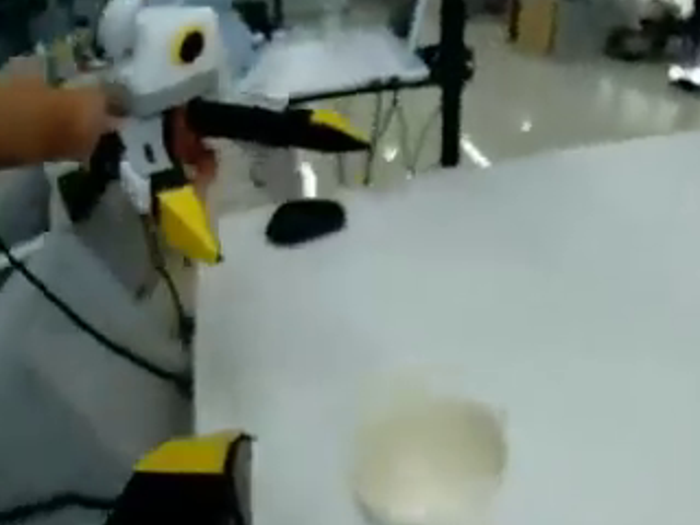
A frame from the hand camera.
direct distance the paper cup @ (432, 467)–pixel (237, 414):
8.5 in
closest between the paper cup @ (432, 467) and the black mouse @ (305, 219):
the paper cup
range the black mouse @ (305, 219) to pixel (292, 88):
7.3 in
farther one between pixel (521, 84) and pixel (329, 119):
pixel (521, 84)
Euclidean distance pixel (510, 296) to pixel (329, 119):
9.2 in
